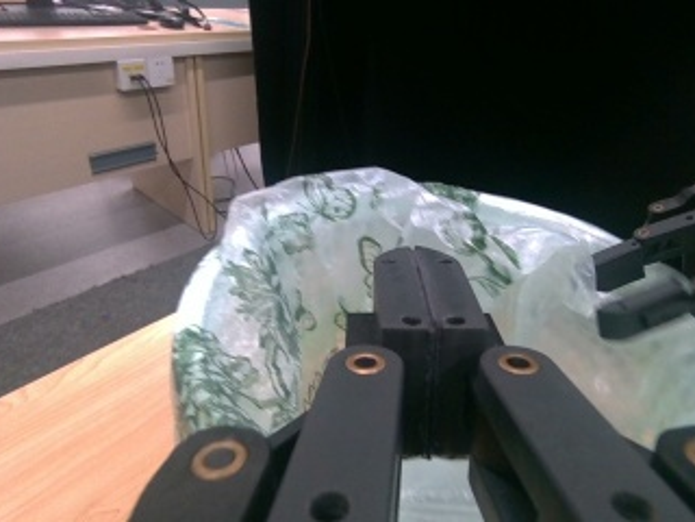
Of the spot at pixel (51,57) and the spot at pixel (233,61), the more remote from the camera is the spot at pixel (233,61).
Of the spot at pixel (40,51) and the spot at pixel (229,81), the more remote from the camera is the spot at pixel (229,81).
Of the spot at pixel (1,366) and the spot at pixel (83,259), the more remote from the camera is the spot at pixel (83,259).
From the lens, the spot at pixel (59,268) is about 1.6 metres away.
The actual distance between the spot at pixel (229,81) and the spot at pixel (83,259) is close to 0.8 metres.
